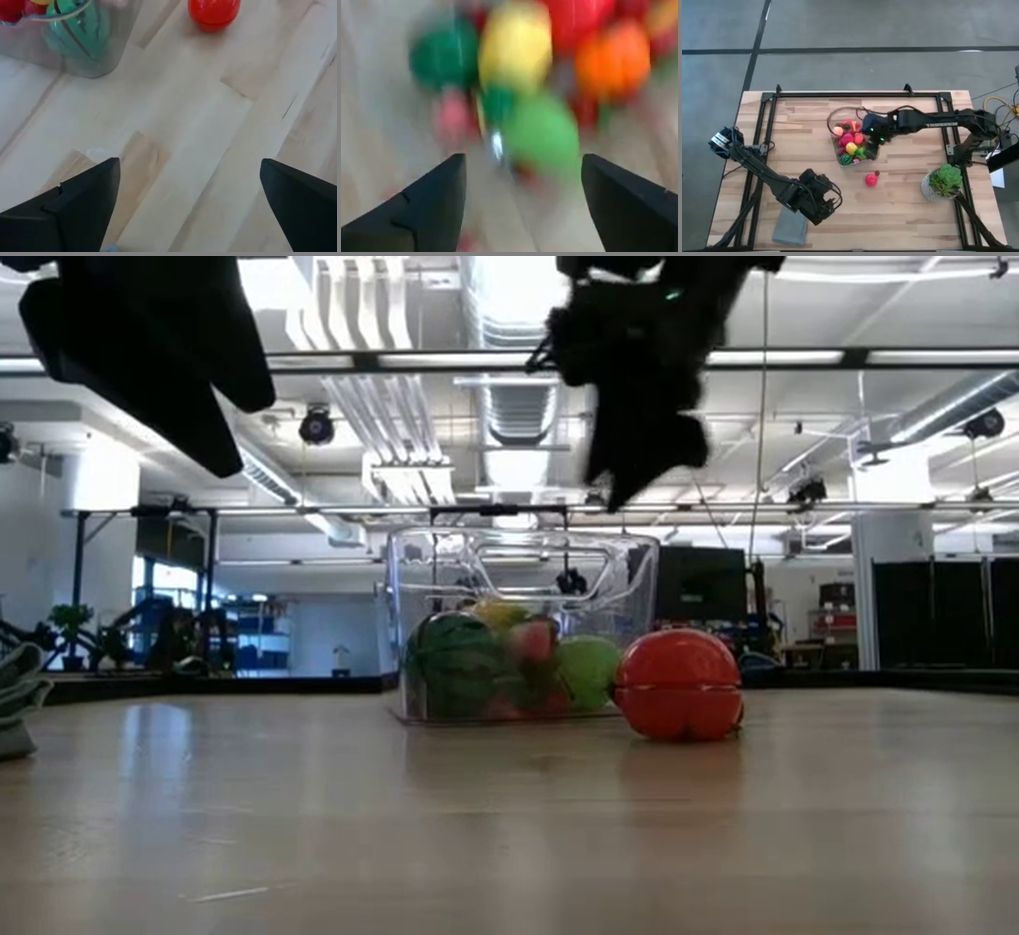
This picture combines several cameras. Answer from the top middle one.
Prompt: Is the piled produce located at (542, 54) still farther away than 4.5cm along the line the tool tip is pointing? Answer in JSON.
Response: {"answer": true}

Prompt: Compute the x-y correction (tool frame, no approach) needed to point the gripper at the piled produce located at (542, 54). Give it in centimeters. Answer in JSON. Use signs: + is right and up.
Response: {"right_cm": 1.3, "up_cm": 2.7}

